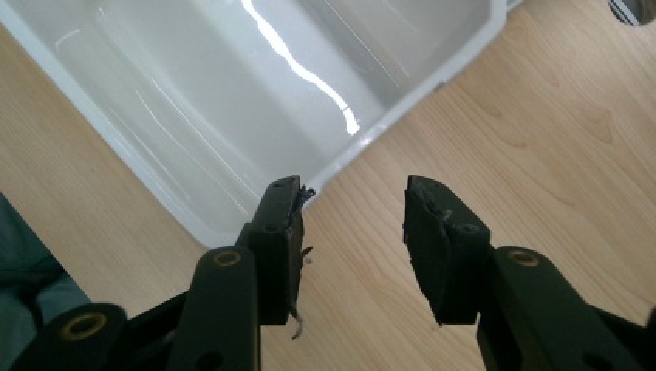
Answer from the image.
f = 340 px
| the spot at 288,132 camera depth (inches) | 10.6 |
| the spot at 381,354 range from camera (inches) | 10.5 |
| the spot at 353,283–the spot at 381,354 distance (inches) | 2.4 |
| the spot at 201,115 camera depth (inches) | 10.5 |
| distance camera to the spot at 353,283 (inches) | 10.5 |
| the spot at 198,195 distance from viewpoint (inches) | 10.4 |
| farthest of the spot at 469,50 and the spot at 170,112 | spot at 170,112 |
